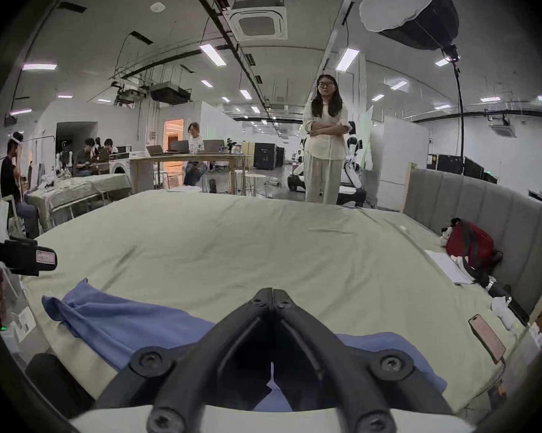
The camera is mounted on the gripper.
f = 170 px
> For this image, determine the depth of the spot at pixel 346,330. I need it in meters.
0.25 m
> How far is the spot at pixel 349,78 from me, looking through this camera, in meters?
4.28 m
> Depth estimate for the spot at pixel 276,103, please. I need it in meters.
7.34 m
